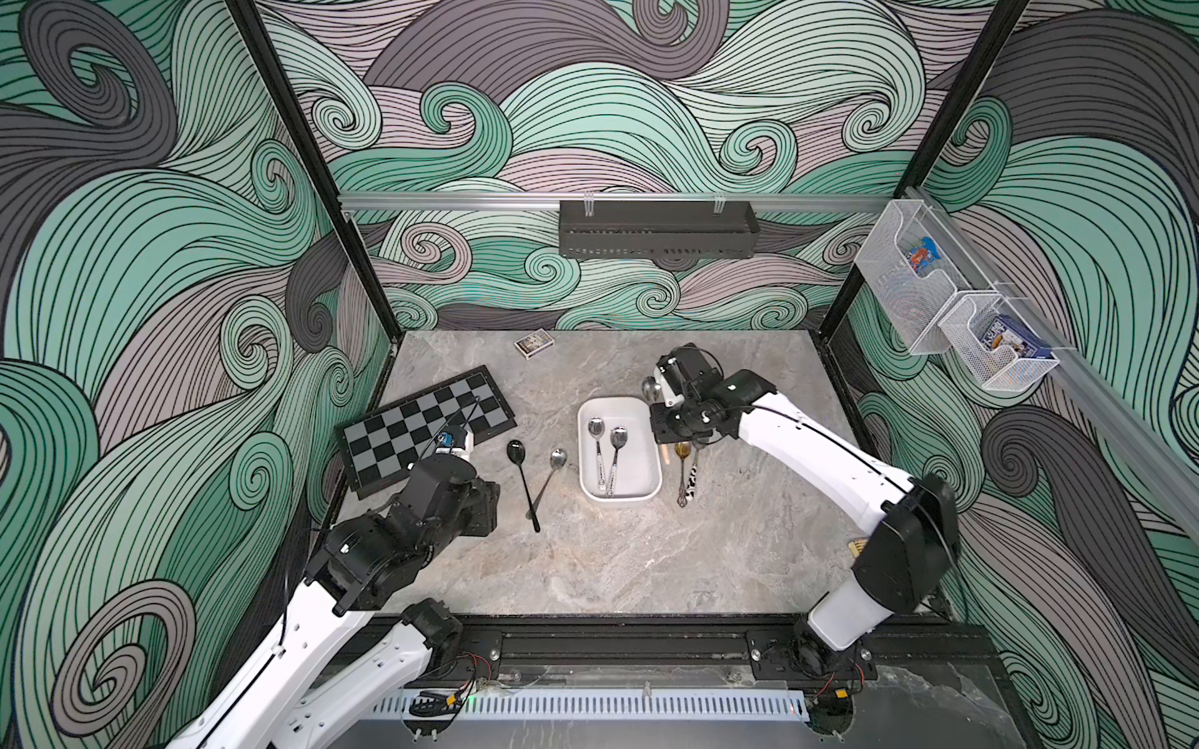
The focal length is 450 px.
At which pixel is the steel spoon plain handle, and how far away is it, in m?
(558, 457), 0.973 m
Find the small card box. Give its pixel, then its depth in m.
(532, 344), 1.191 m
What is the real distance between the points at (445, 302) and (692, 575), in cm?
87.7
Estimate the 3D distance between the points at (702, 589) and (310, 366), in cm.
87.3
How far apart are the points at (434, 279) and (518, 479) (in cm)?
55.9
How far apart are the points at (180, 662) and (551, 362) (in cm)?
83.6
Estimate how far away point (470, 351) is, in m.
1.204
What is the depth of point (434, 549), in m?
0.505
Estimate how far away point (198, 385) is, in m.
0.651
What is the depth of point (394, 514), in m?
0.493
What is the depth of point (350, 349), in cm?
106.5
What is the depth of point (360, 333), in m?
1.110
